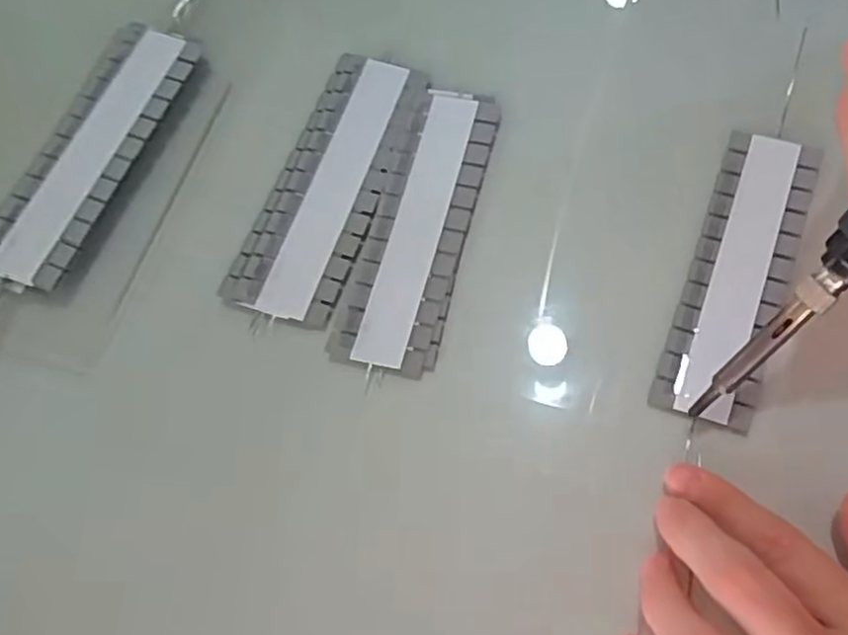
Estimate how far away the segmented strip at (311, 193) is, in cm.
30.0
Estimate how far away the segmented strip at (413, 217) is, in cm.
29.3
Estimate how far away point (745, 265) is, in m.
0.278
